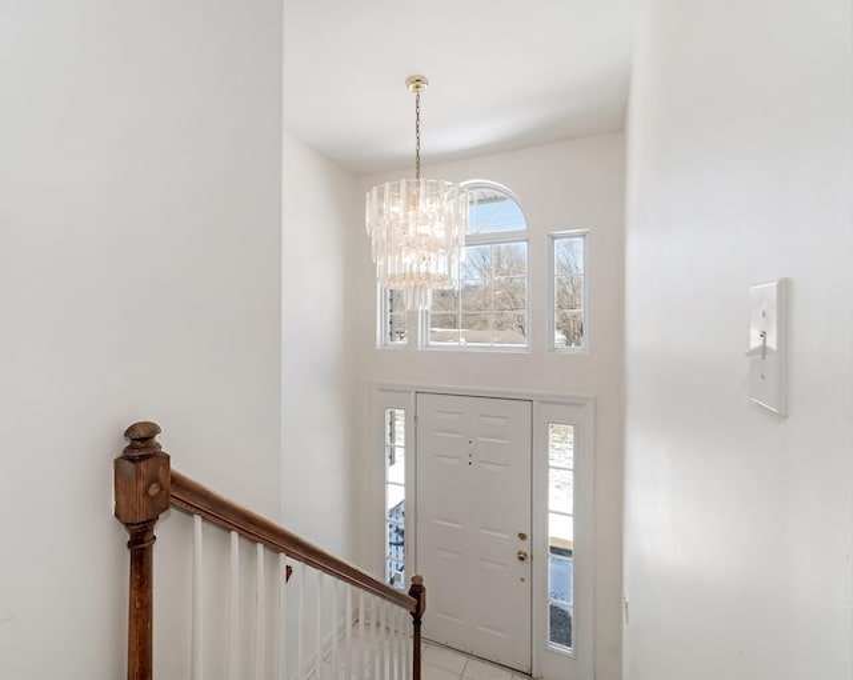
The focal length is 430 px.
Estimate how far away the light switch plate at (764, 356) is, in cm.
45.9
